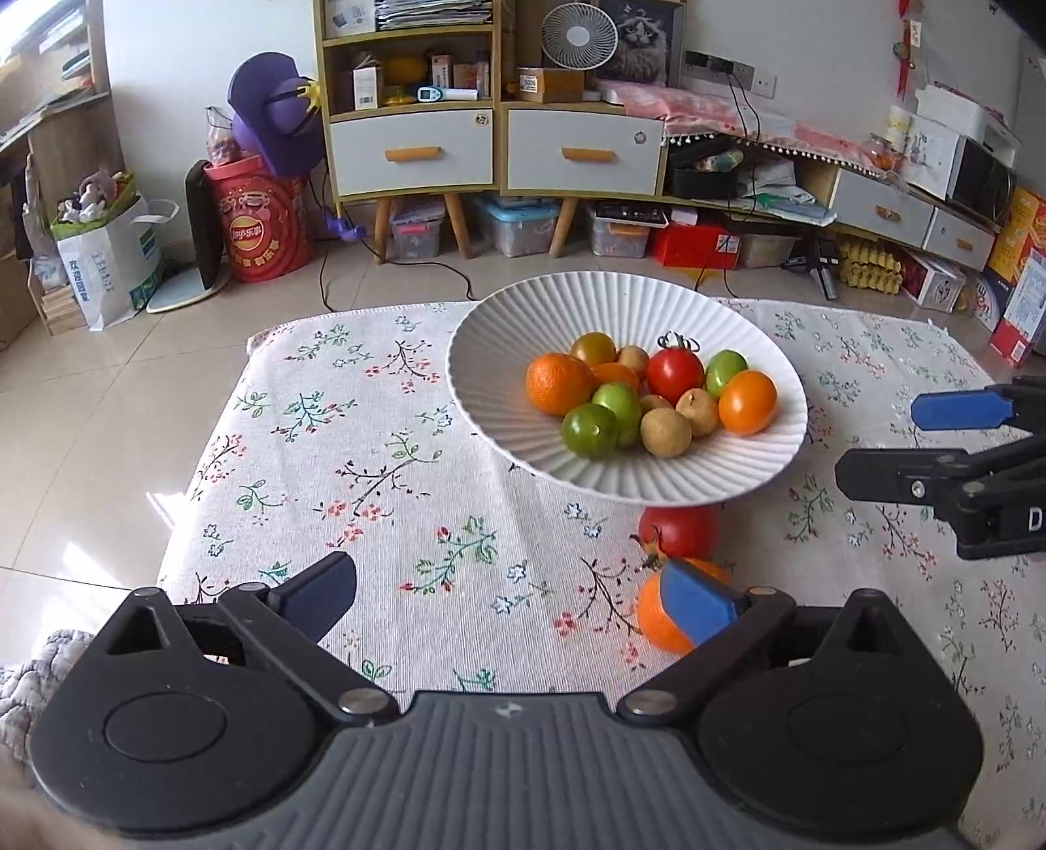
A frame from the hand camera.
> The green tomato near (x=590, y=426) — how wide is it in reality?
I'd estimate 1.0 inches.
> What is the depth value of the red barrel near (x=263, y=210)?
About 38.3 inches.
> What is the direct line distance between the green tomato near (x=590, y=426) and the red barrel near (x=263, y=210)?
44.6 inches or so.
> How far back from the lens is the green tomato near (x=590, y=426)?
I'd say 8.6 inches.
